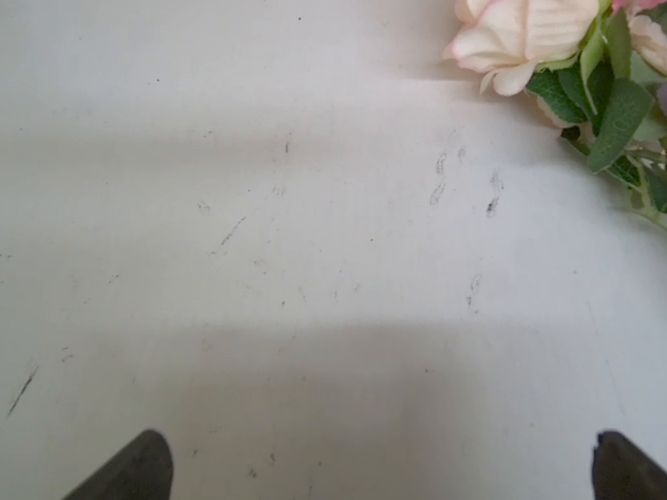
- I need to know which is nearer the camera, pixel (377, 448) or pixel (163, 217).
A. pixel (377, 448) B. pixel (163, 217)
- A. pixel (377, 448)
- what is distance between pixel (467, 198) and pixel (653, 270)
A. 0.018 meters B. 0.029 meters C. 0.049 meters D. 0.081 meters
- D. 0.081 meters
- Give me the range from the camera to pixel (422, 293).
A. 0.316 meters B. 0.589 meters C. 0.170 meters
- C. 0.170 meters
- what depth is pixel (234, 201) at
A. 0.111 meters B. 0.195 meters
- B. 0.195 meters
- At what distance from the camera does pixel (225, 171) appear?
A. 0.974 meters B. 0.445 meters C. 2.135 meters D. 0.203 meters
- D. 0.203 meters
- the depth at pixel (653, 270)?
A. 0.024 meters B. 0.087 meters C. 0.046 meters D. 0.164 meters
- D. 0.164 meters
